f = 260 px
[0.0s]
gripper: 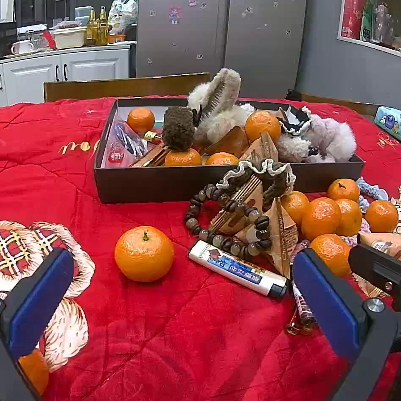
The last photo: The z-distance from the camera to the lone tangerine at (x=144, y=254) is 16.4 cm.
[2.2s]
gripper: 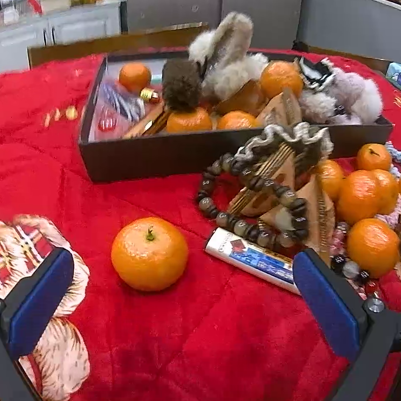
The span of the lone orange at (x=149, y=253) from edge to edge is 4.0 cm.
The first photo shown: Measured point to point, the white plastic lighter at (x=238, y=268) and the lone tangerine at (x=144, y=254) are 7.0 cm apart.
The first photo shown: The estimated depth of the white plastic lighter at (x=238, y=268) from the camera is 18.0 cm.
